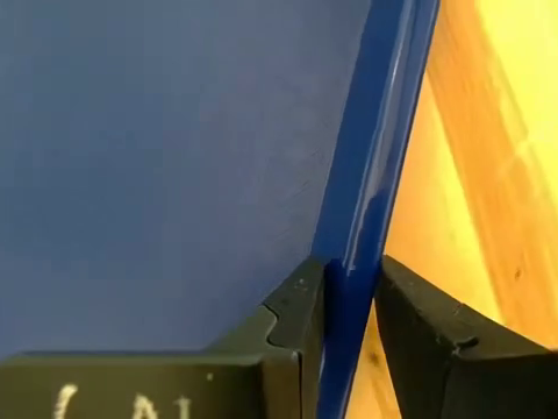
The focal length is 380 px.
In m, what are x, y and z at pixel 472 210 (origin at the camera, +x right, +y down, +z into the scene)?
(0.064, 0.000, 0.119)

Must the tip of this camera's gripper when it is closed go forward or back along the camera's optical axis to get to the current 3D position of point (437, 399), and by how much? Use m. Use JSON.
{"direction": "back", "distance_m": 0.046}

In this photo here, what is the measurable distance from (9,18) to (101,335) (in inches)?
4.81

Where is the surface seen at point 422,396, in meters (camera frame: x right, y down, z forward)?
(0.027, 0.035, 0.068)

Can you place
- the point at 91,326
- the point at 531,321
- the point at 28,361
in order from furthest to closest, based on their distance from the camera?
the point at 91,326, the point at 531,321, the point at 28,361

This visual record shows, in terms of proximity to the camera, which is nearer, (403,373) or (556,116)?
(403,373)

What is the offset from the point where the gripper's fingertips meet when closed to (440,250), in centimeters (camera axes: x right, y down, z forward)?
(3.3, -0.7, 1.2)

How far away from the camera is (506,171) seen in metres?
0.118

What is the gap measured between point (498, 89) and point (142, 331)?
0.481 feet

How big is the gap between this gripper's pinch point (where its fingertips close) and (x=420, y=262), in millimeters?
29

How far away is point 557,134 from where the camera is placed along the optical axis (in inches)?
4.58

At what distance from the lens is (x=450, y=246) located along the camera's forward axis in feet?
0.392

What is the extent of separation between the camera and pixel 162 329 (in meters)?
0.131

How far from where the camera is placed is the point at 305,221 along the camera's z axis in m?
0.126

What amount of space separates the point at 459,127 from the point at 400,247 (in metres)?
0.045

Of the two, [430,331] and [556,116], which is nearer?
[430,331]

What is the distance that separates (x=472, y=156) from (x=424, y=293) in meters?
0.066

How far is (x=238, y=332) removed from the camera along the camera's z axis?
6.6 cm

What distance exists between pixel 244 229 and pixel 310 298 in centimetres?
5.6

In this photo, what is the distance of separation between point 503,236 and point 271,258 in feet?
0.253

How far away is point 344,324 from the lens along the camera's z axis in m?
0.100

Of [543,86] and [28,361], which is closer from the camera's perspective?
[28,361]

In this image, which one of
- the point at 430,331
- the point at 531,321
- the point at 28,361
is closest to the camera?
the point at 28,361

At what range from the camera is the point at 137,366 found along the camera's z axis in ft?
0.120

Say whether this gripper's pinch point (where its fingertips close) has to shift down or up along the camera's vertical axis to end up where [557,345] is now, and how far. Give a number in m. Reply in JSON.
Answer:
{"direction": "down", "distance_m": 0.023}

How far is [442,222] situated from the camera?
0.396 ft

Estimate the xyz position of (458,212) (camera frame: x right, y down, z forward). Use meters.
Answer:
(0.060, 0.001, 0.120)
